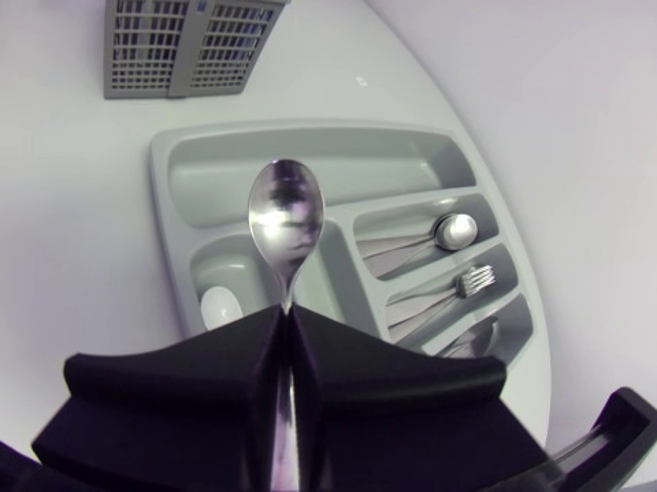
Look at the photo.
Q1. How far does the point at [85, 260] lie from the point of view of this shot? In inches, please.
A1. Roughly 6.3in.

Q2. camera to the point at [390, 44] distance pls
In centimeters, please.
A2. Roughly 56.6cm.

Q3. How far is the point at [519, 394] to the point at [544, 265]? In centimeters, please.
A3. Roughly 26.3cm.

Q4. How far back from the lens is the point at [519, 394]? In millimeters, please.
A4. Roughly 352mm.

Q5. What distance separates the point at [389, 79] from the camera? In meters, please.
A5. Roughly 0.471m.

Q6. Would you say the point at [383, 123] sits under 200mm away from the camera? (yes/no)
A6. No.

